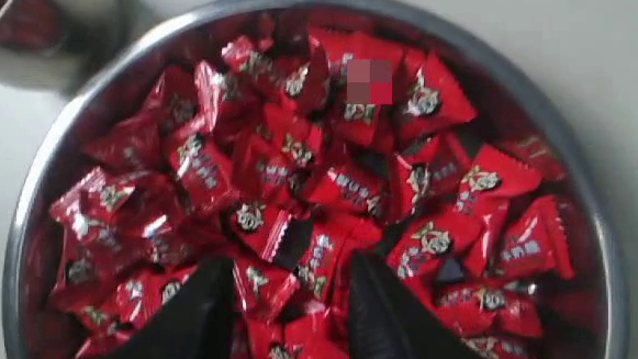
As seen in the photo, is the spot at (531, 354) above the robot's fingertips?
No.
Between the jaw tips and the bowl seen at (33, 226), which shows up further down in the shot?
The jaw tips.
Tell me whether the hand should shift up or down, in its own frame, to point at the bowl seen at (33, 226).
Down.
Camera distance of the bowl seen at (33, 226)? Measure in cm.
22.9 cm.
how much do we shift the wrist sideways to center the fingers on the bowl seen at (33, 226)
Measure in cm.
Left by 10.8 cm.
